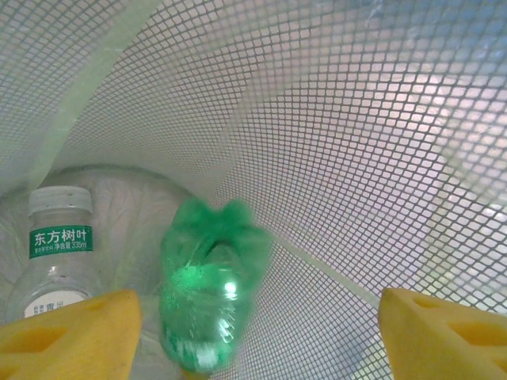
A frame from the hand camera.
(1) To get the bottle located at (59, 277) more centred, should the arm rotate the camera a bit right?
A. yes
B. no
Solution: B
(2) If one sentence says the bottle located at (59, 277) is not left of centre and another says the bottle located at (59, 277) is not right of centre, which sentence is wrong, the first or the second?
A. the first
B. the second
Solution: A
